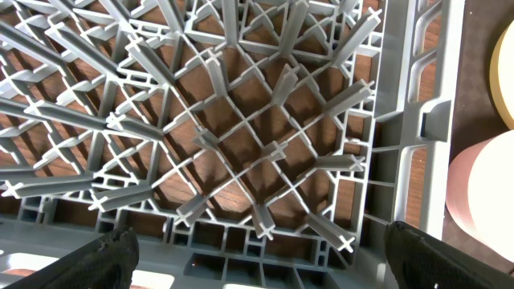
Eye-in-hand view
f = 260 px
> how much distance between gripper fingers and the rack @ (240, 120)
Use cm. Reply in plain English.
The separation between the fingertips and the rack @ (240, 120) measures 17.9 cm.
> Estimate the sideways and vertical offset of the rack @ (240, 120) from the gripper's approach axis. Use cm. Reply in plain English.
The sideways and vertical offset from the gripper's axis to the rack @ (240, 120) is 1.8 cm left and 2.2 cm down.
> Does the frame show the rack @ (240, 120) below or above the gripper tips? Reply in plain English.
The rack @ (240, 120) appears above the gripper tips in the frame.
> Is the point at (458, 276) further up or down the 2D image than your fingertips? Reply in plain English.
The point at (458, 276) is further down in the 2D image.
